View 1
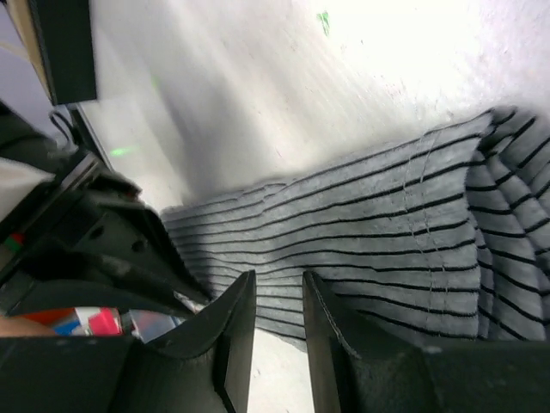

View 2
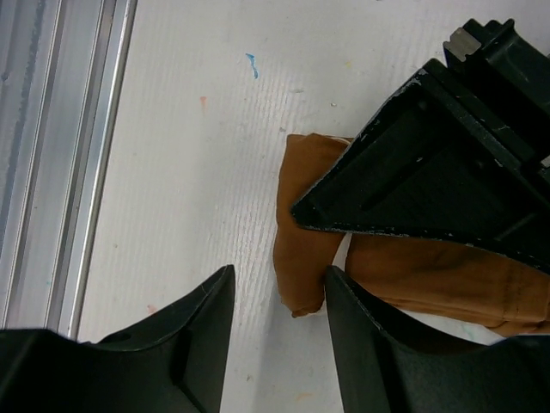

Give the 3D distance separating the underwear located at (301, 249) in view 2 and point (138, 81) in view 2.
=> Somewhere around 14.7cm.
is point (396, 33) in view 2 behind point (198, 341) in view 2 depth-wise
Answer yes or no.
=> yes
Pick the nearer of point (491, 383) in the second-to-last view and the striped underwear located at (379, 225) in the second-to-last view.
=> That's point (491, 383) in the second-to-last view.
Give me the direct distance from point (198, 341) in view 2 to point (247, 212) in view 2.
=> 11.5cm
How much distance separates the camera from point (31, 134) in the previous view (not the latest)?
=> 18.2cm or so.
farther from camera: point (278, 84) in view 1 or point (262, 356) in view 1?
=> Looks like point (262, 356) in view 1.
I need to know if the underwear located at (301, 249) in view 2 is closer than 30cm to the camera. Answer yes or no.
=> yes
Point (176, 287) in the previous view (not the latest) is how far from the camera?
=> Its depth is about 21.4cm.
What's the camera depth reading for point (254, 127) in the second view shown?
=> The depth is 19.8cm.
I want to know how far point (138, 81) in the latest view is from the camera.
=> I'd say 20.9cm.
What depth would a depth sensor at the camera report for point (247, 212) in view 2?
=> About 19.8cm from the camera.
